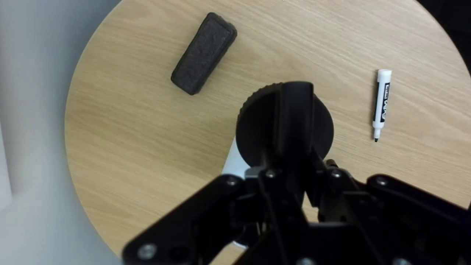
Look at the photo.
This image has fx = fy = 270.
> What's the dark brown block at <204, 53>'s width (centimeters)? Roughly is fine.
5 cm.
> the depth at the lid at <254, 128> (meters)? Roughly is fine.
0.18 m.
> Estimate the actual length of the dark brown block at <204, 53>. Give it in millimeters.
125 mm.
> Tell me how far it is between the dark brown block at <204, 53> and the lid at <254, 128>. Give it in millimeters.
268 mm.
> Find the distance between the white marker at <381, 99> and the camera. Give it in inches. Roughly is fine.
17 in.
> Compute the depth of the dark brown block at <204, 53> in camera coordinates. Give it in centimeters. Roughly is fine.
42 cm.
